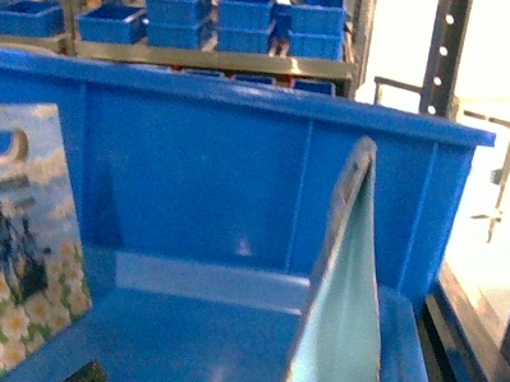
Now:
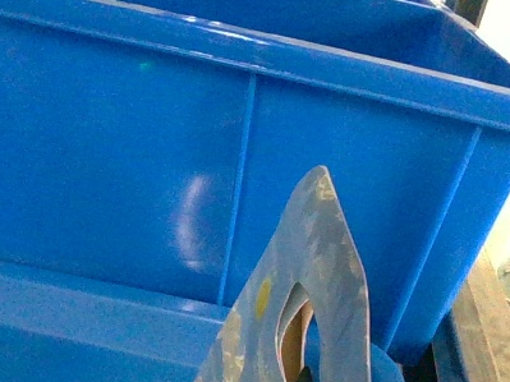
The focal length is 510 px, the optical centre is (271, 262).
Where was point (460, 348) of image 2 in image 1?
[446, 293]
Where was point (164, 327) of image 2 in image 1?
[251, 284]
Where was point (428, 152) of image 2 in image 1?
[411, 160]
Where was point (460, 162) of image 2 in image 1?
[429, 165]
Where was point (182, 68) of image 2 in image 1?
[272, 119]
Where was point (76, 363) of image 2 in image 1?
[196, 305]
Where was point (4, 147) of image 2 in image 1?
[160, 171]
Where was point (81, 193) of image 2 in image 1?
[203, 198]
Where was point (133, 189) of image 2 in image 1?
[236, 194]
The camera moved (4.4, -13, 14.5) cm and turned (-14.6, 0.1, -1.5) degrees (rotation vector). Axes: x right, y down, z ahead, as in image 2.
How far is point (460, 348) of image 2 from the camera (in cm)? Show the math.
In image 1: (446, 293)
Lens distortion: small
Corrected for the turn = (446, 293) rotated by (14.6, -0.1, 1.5) degrees = (449, 166)
Shift in y = 166 - 348 = -182 px
Pixels from centre = 166 - 262 = -96 px
Depth = (focal length * move down - pixels from centre * move ahead) / shift = (510 * (-13) - (-96) * 14.5) / (-182) = (-6630 - (-1392)) / (-182) = -5238 / (-182) = 28.8 cm
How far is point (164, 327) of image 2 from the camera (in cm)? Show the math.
In image 1: (251, 284)
Lens distortion: small
Corrected for the turn = (251, 284) rotated by (14.6, -0.1, 1.5) degrees = (251, 152)
Shift in y = 152 - 327 = -175 px
Pixels from centre = 152 - 262 = -110 px
Depth = (focal length * move down - pixels from centre * move ahead) / shift = (510 * (-13) - (-110) * 14.5) / (-175) = (-6630 - (-1595)) / (-175) = -5035 / (-175) = 28.8 cm
